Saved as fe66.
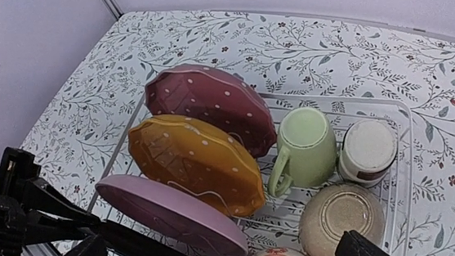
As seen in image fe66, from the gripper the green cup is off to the right.
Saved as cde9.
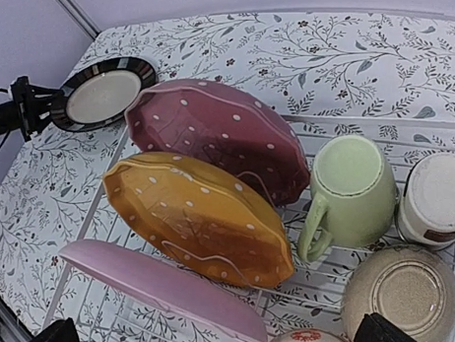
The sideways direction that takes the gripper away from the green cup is left.
